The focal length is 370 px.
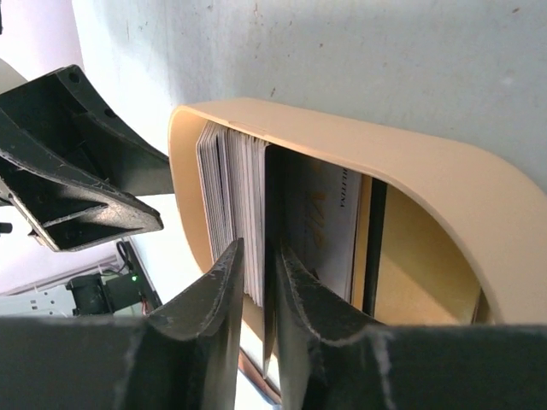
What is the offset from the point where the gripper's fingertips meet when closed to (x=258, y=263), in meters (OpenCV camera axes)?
(0.000, 0.009, 0.014)

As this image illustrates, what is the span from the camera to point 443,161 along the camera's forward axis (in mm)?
89

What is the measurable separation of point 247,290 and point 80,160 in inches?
6.34

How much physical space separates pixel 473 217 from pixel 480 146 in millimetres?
43

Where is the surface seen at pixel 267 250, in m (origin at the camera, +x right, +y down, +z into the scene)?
(-0.003, 0.019, 0.155)

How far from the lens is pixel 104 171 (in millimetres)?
267

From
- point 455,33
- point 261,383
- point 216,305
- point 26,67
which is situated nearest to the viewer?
point 216,305

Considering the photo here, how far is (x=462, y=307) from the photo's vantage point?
109mm

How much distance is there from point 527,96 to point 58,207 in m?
0.24

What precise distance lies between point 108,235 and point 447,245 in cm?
20.2

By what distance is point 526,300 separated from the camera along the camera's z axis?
7.1cm

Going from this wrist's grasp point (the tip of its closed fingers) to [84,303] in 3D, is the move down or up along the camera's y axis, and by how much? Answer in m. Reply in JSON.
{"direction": "down", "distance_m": 0.156}

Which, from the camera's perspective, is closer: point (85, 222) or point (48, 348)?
point (48, 348)

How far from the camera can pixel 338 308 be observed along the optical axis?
8.1 centimetres

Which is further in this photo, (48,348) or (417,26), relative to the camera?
(417,26)

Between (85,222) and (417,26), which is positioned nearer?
(417,26)

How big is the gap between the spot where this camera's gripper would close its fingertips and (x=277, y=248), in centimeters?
2.1

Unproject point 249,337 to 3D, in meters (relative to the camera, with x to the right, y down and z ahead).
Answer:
(-0.021, 0.111, 0.308)

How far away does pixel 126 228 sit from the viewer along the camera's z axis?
229 millimetres

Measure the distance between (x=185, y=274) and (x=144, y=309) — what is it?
32.9 centimetres

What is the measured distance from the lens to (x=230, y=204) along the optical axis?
16.1 cm

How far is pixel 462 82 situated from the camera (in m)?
0.11

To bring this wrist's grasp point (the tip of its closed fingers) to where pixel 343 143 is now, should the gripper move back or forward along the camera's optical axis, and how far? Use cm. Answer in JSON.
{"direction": "back", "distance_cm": 4.6}

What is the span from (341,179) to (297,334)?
0.08 meters

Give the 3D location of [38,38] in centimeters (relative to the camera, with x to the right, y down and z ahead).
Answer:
(-41.3, -29.3, 62.7)

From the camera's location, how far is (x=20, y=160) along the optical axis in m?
0.19

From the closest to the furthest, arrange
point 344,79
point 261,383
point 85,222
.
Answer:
point 344,79 → point 85,222 → point 261,383
